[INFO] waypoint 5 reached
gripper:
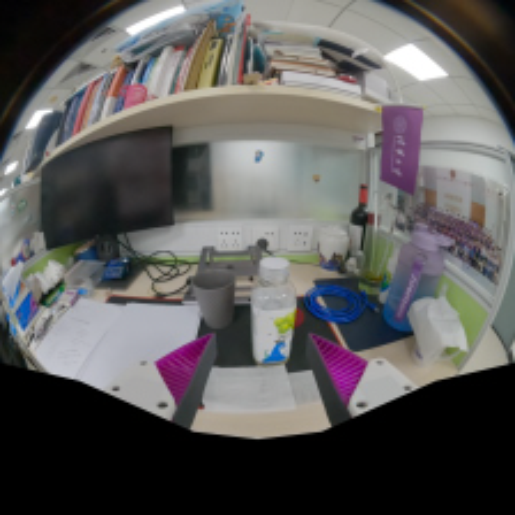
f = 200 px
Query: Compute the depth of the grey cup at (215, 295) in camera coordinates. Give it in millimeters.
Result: 339
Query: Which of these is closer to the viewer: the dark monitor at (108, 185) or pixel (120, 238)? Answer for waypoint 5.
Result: dark monitor at (108, 185)
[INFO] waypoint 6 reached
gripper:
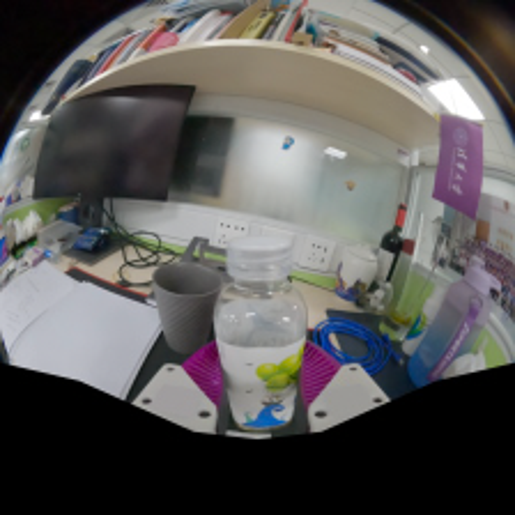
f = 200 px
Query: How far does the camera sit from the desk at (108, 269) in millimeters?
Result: 369
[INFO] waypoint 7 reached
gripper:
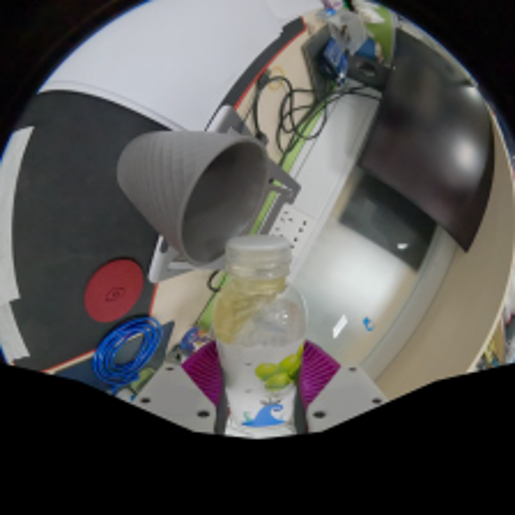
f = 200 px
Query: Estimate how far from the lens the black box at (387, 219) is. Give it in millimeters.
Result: 360
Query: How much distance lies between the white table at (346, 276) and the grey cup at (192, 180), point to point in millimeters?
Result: 395
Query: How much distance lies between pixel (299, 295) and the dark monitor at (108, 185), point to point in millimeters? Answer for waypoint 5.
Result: 658
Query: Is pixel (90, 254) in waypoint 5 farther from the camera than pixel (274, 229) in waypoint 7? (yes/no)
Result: Yes.
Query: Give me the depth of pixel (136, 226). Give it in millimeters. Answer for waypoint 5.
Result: 545
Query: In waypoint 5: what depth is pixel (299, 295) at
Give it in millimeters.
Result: 507
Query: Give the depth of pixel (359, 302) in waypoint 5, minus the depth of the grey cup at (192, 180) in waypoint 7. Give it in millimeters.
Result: 369
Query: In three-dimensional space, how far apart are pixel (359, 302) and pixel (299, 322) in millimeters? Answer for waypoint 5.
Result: 175
